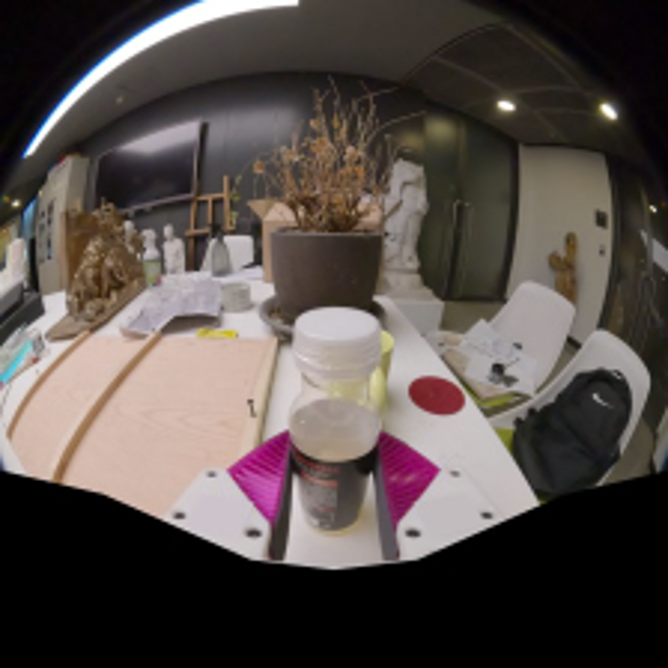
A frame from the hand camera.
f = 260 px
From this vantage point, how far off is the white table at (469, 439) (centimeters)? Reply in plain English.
The range from the camera to the white table at (469, 439) is 28.3 cm.
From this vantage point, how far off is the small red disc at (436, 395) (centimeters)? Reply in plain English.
The range from the camera to the small red disc at (436, 395) is 36.6 cm.
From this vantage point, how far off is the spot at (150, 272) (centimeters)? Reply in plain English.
The range from the camera to the spot at (150, 272) is 74.7 cm.
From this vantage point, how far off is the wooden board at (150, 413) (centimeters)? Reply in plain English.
The range from the camera to the wooden board at (150, 413) is 28.0 cm.
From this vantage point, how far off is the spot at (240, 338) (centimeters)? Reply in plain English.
The range from the camera to the spot at (240, 338) is 49.4 cm.
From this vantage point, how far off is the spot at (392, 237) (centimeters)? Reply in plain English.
The range from the camera to the spot at (392, 237) is 212.8 cm.
